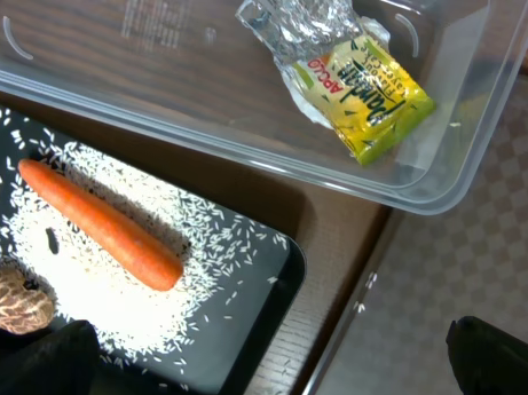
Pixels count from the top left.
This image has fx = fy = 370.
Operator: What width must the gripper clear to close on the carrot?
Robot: 2.5 cm
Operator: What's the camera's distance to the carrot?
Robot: 26.1 cm
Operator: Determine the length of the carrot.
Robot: 13.9 cm
